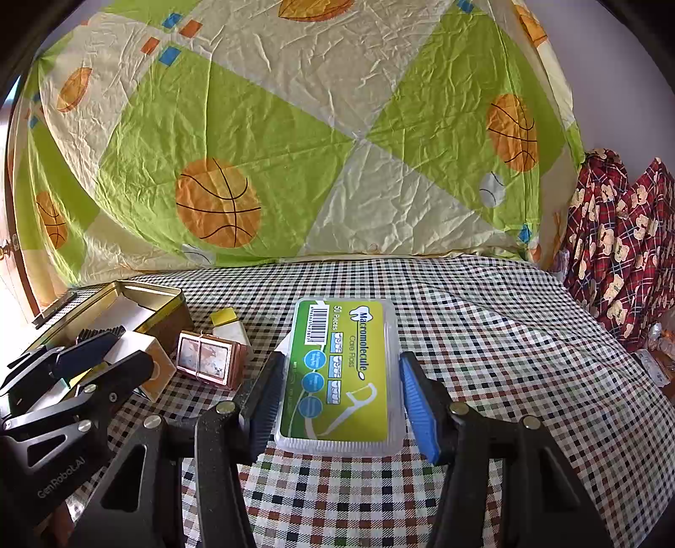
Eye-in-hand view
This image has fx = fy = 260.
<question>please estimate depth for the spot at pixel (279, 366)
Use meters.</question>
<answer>It's about 0.105 meters away.</answer>
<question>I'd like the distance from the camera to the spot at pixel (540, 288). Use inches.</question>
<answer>The camera is 13.3 inches from the spot at pixel (540, 288).</answer>
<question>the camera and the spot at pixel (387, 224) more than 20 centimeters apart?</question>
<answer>Yes.</answer>
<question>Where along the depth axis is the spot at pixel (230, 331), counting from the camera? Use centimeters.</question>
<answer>It's about 25.2 centimeters away.</answer>
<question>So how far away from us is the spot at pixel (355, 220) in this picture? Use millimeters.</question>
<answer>I'd say 410 millimeters.</answer>
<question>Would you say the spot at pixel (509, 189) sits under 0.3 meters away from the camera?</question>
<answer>No.</answer>
